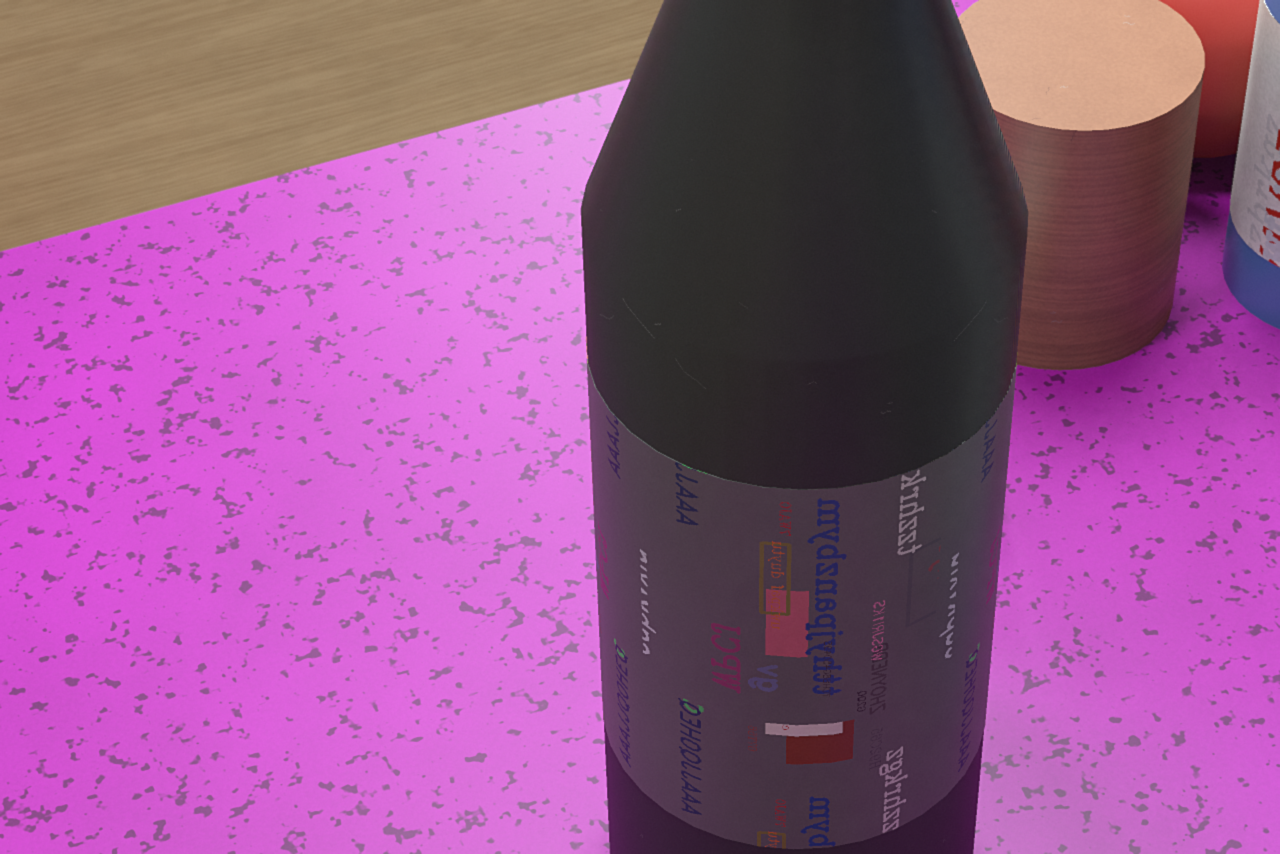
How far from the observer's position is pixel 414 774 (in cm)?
50.7

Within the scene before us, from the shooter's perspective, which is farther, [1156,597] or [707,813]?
[1156,597]

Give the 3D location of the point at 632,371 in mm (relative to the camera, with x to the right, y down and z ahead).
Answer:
(-1, -7, 392)

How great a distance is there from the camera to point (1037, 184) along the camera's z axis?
0.55 m

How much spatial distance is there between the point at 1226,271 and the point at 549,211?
0.456 feet

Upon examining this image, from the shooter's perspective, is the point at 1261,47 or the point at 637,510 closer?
the point at 637,510

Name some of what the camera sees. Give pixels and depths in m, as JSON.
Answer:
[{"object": "cylinder", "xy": [1093, 164], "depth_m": 0.544}]

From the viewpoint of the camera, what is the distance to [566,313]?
594 millimetres

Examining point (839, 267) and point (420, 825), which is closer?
point (839, 267)

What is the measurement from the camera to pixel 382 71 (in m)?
2.11

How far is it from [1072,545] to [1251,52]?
11.3 cm

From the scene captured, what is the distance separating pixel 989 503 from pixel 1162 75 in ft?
0.53

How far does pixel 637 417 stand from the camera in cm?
39.7

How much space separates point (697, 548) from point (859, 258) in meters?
0.05

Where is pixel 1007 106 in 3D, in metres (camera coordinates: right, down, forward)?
(0.067, -0.059, 0.544)

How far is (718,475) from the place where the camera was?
393 mm

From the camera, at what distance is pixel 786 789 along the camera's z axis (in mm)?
433

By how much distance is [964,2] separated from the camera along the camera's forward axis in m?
0.67
